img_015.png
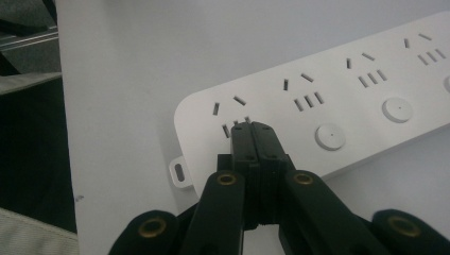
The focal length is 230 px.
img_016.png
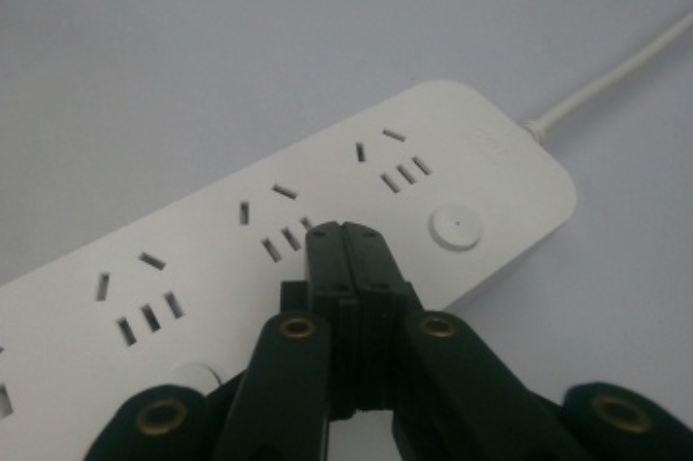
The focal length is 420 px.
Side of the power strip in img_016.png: left.
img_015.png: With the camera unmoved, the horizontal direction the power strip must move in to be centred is left.
